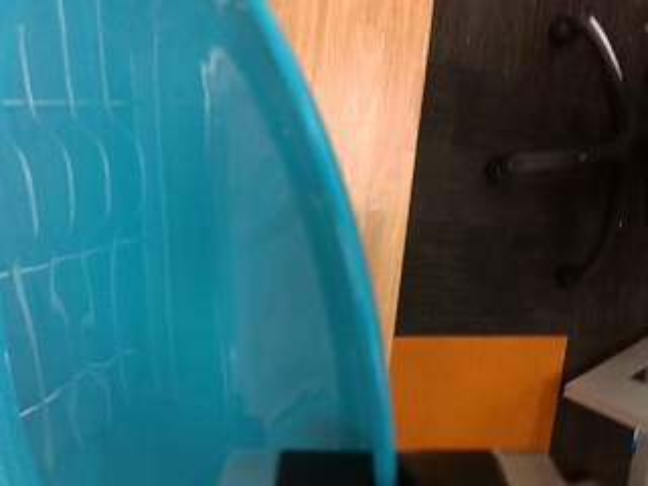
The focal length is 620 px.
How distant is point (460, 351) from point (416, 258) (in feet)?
0.88

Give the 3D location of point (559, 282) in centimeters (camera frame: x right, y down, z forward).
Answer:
(56.7, 10.2, 156.5)

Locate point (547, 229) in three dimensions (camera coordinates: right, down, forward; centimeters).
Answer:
(52.7, -3.0, 153.6)

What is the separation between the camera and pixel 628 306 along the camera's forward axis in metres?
1.71

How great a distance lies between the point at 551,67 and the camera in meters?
1.47

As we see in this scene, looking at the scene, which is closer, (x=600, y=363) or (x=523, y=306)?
(x=523, y=306)

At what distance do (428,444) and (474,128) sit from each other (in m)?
0.74

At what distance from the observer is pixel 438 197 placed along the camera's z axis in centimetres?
138.2

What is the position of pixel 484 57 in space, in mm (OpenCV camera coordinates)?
(336, -411, 1390)

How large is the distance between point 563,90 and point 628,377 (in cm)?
73.5

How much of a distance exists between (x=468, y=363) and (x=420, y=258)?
304 mm

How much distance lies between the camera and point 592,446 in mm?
1722

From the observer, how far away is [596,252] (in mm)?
1487

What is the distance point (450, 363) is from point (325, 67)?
1147mm

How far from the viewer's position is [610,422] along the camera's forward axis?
1.74m

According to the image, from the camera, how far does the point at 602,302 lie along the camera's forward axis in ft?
5.46

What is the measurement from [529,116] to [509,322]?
499 millimetres

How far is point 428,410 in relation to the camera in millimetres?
1453

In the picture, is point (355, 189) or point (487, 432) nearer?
point (355, 189)

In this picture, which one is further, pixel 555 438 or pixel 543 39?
pixel 555 438

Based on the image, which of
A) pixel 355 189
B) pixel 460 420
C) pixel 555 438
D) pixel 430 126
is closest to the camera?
pixel 355 189

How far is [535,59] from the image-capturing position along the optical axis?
145.0 centimetres

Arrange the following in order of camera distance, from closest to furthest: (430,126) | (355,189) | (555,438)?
(355,189), (430,126), (555,438)
